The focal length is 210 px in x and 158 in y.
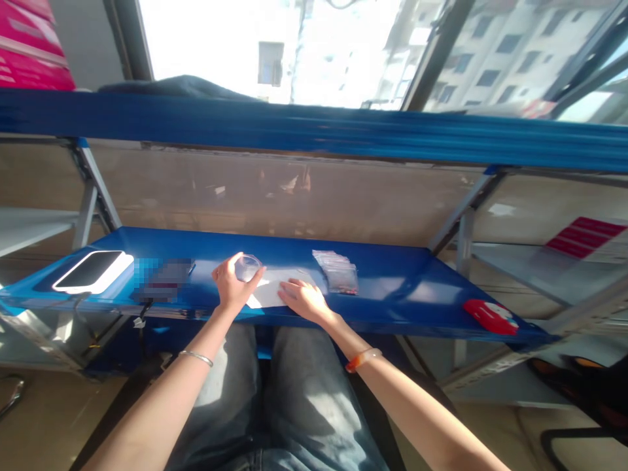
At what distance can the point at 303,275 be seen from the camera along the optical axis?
544 millimetres

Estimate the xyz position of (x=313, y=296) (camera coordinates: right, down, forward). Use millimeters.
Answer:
(-3, 162, 423)

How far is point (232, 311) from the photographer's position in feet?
1.160

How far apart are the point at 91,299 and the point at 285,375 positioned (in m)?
0.439

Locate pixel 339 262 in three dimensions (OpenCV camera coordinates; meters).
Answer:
(0.065, 0.099, 0.595)

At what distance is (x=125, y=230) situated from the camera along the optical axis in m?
0.630

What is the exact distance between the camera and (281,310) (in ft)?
1.402

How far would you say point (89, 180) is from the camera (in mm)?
497

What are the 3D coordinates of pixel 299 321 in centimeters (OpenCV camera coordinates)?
(-3.4, 24.7, 45.3)

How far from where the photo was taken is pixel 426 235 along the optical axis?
3.698 feet

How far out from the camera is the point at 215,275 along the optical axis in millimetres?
390

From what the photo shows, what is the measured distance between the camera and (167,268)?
43.2 cm

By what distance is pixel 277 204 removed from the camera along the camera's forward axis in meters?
1.221

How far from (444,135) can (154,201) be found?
4.681 feet
